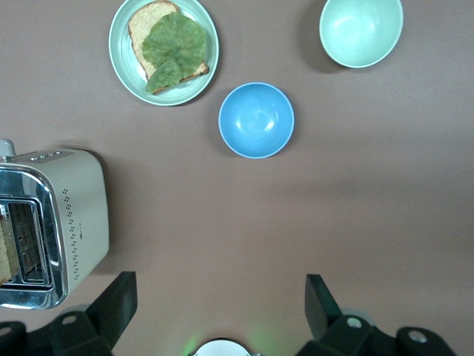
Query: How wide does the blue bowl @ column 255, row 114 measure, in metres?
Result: 0.135m.
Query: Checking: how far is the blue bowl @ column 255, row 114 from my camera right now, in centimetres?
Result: 55.5cm.
